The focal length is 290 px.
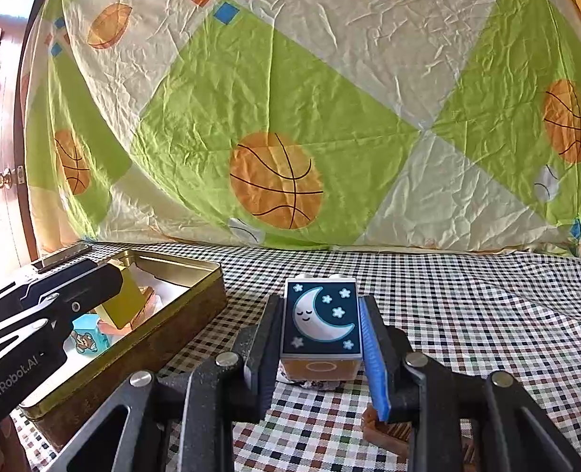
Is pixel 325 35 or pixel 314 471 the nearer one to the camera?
pixel 314 471

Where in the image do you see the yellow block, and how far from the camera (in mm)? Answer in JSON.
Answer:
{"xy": [121, 298], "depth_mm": 152}

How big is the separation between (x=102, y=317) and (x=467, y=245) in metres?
0.502

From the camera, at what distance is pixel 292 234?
0.493m

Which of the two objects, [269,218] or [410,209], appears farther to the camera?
[269,218]

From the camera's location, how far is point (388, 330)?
0.093m

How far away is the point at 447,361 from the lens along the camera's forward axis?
0.733ft

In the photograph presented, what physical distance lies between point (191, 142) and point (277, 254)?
250mm

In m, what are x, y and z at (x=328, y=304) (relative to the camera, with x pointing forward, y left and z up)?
(0.116, -0.015, -0.028)

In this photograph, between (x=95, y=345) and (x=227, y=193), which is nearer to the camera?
(x=95, y=345)

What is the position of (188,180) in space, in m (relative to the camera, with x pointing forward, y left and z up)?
(0.500, 0.186, 0.098)

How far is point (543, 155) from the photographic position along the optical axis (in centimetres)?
34.7

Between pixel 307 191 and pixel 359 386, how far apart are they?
1.031 ft

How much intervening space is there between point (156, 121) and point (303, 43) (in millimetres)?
295

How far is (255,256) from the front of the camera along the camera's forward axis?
502mm

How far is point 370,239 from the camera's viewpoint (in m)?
0.467

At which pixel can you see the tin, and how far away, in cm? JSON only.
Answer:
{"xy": [163, 341], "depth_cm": 24.4}

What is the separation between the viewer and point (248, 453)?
0.512 ft

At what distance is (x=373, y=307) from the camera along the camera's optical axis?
10.8 centimetres

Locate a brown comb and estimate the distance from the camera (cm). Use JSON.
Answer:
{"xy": [392, 430], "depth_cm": 15.3}
